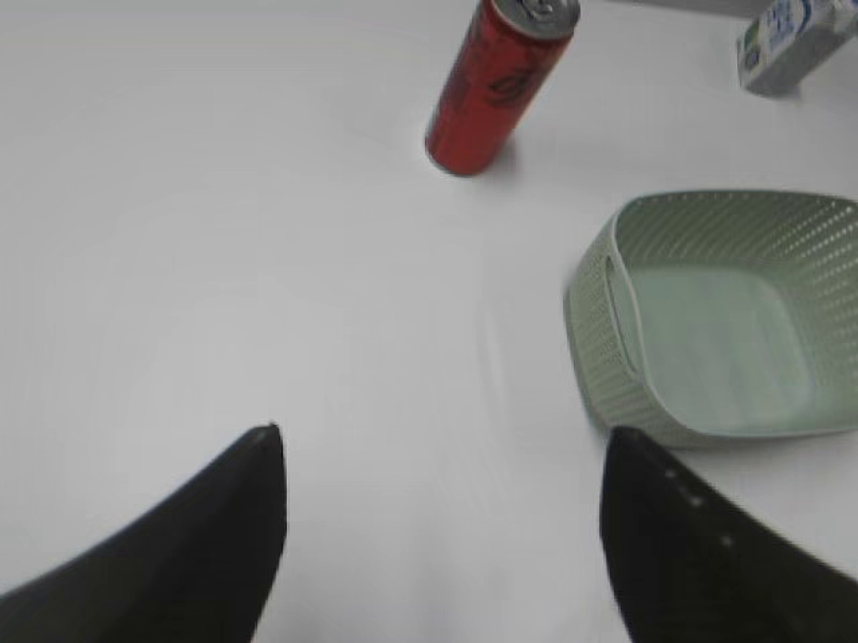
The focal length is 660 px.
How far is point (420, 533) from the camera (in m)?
0.379
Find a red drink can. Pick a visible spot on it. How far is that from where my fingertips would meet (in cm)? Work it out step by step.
Where the fingertips would meet: at (444, 480), depth ≈ 12.0 cm
Red drink can: at (516, 39), depth ≈ 35.7 cm
Forward = object depth - fingertip depth = 35.7 - 12.0 = 23.7 cm
Right of the fingertips ≈ 4.3 cm
Down from the fingertips ≈ -17.5 cm
Straight-line distance = √(forward² + right² + down²) = √(23.7² + 4.3² + (-17.5)²) = 29.8 cm
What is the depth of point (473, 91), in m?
0.405
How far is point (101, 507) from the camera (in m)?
0.345
